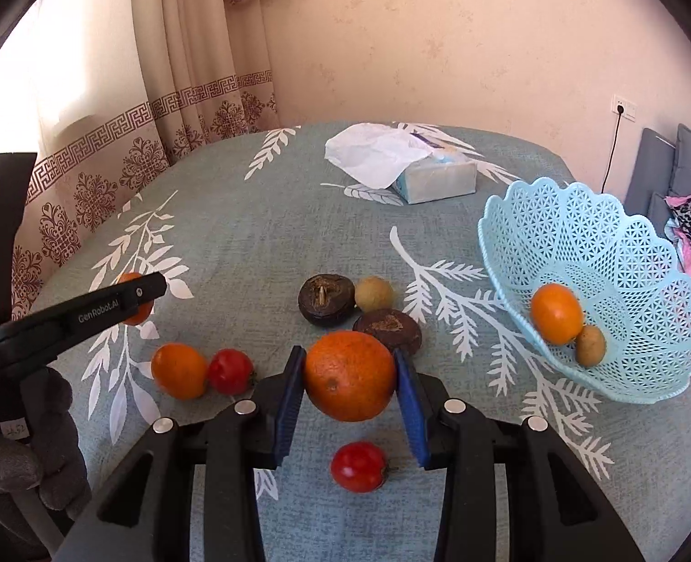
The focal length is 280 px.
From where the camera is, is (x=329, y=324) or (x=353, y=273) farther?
(x=353, y=273)

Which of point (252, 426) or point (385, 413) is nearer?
point (252, 426)

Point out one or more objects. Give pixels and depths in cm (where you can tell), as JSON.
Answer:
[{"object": "pale round fruit", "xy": [374, 294], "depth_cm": 18.0}, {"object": "tissue box", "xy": [435, 179], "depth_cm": 27.0}, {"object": "light blue lattice basket", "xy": [625, 241]}, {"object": "yellowish fruit", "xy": [590, 346]}]

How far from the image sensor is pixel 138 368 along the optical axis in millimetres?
173

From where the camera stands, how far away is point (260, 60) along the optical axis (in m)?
0.784

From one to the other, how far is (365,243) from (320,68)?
0.984m

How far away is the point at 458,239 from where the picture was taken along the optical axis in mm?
239

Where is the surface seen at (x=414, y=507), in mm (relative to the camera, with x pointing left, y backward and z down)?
(-34, -103, 113)

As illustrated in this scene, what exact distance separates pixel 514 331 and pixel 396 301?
8.9 cm

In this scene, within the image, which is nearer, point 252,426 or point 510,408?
point 252,426

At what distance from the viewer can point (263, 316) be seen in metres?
0.203

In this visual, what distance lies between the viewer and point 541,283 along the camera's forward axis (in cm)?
19.2

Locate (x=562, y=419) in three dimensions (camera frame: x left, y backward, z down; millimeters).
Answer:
(-134, -118, 85)

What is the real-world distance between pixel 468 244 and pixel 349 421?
0.190 meters

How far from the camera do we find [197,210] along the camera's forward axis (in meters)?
0.332

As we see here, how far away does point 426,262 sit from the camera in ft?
0.729

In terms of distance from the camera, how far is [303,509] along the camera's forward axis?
0.108m

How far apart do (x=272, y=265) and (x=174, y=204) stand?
0.825 ft
